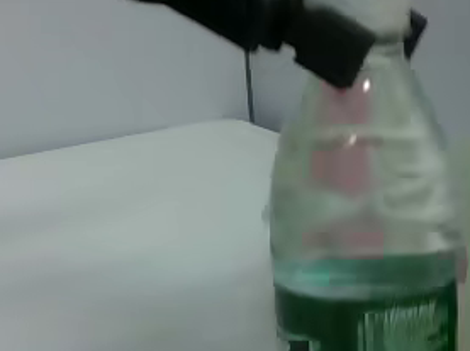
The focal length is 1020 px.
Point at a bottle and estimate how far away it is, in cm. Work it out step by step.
Position in the image: (367, 243)
Edges: (273, 265), (460, 260)
Size in the image = sqrt((460 - 273)^2 + (265 - 260)^2) = 187 px
True size: about 5.8 cm
Distance = focal length * true size / size in the image = 1020 * 5.8 / 187 = 31.6 cm
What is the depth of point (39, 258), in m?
0.623
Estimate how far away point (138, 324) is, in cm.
52.4
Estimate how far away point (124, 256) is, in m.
0.619
